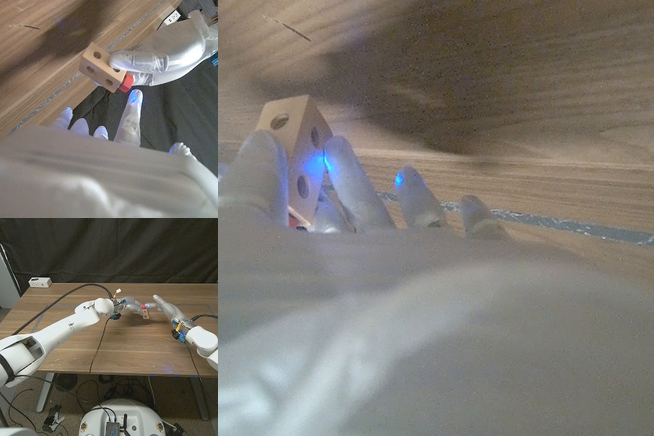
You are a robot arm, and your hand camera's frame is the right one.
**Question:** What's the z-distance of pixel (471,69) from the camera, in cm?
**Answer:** 15.8 cm

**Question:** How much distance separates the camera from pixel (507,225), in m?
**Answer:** 0.288 m

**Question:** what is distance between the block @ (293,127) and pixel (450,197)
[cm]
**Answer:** 18.1 cm

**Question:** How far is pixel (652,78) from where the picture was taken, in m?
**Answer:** 0.138 m

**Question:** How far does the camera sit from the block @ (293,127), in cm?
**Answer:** 11.9 cm

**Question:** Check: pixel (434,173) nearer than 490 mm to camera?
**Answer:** Yes

